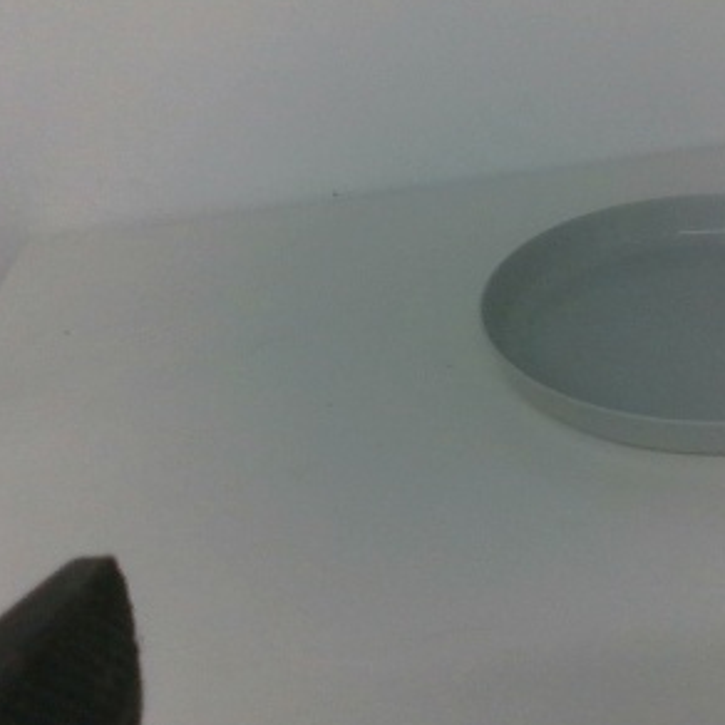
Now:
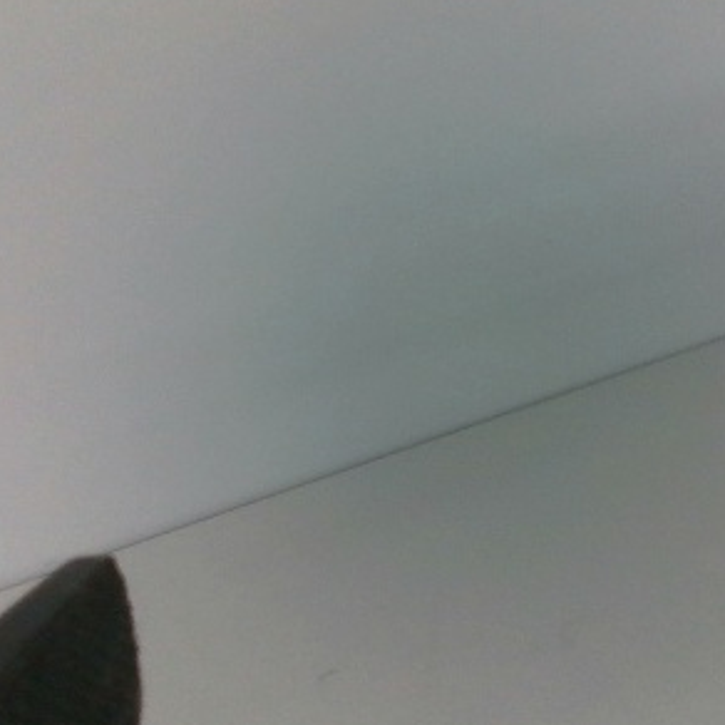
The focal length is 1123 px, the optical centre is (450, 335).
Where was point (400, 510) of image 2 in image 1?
[666, 181]
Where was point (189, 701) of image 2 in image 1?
[443, 262]
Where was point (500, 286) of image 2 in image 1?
out of view
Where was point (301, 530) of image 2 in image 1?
[565, 187]
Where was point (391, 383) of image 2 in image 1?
[675, 53]
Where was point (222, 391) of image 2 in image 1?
[517, 18]
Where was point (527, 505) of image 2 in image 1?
out of view
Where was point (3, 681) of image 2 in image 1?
on the gripper
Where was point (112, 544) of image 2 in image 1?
[389, 174]
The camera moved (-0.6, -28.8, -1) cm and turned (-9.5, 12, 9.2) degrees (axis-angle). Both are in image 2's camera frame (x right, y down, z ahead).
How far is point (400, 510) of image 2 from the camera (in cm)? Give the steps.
Same point in image 1: (666, 181)
Lens distortion: small
Corrected for the turn = (666, 181) rotated by (9.5, -12, -9.2) degrees = (389, -26)
Disparity in y = -26 − 510 = -536 px
Pixels from centre = -26 − 335 = -361 px
Depth = (focal length × move down − pixels from centre × move ahead) ÷ disparity = (1123 × (-28.8) − (-361) × (-1)) ÷ (-536) = (-32342.4 − 361) ÷ (-536) = -32703.4 ÷ (-536) = 61.0 cm
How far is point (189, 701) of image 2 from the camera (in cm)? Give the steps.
Same point in image 1: (443, 262)
Lens distortion: small
Corrected for the turn = (443, 262) rotated by (9.5, -12, -9.2) degrees = (173, 89)
Disparity in y = 89 − 701 = -612 px
Pixels from centre = 89 − 335 = -246 px
Depth = (focal length × move down − pixels from centre × move ahead) ÷ disparity = (1123 × (-28.8) − (-246) × (-1)) ÷ (-612) = (-32342.4 − 246) ÷ (-612) = -32588.4 ÷ (-612) = 53.2 cm
